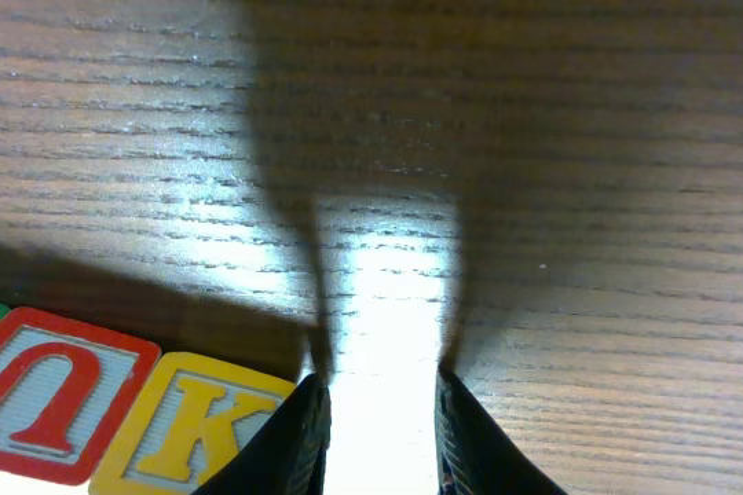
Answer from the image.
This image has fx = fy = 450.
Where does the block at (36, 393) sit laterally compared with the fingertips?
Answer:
Just about 0.059 m left.
